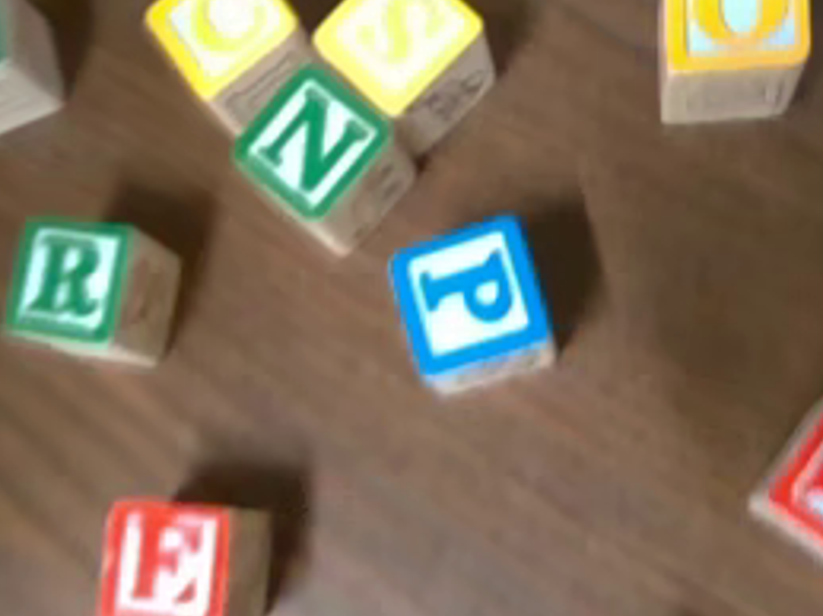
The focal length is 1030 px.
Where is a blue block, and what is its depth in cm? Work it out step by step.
Position in the image: (478, 322)
Opposite edges: (450, 235), (492, 375)
Size in the image = sqrt((492 - 450)**2 + (375 - 235)**2) = 146 px
Physical size ~ 3.2 cm
Distance from the camera = focal length * physical size / size in the image = 1030 * 3.2 / 146 = 22.6 cm
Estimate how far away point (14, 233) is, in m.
0.29
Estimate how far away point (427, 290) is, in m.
0.23
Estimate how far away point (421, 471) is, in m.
0.26
